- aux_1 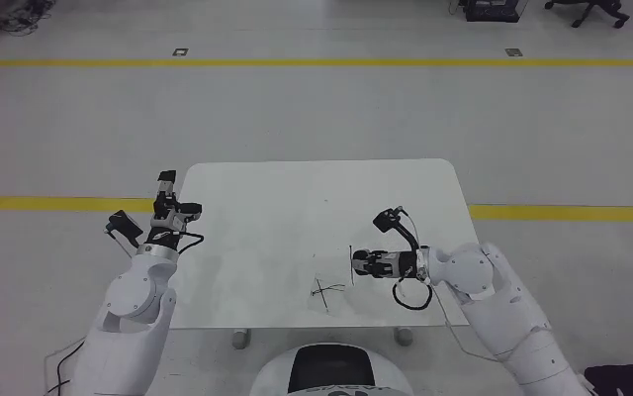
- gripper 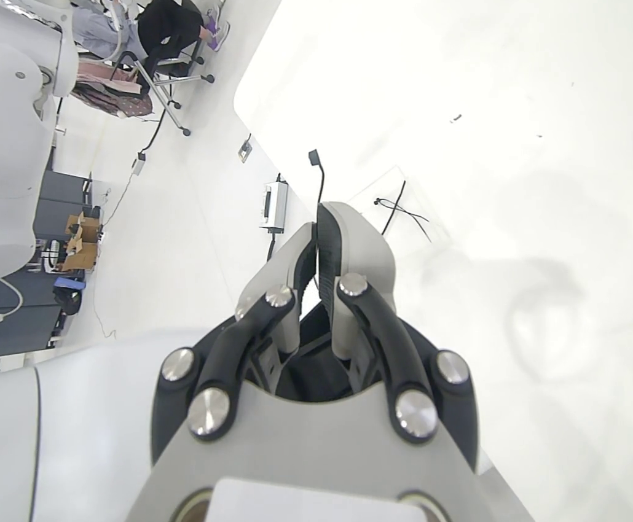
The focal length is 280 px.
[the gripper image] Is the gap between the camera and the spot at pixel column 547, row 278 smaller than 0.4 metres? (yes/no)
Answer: Yes.
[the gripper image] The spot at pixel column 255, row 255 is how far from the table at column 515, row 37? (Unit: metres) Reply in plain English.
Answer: They're about 1.46 metres apart.
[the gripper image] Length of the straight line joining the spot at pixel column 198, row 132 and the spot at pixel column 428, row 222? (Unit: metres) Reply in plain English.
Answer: I get 2.49 metres.
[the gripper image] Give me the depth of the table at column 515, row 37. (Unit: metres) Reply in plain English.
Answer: Maybe 0.23 metres.
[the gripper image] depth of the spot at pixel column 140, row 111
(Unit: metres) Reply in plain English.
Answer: Looks like 2.07 metres.
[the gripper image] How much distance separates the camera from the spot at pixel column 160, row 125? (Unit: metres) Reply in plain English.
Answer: The depth is 2.79 metres.
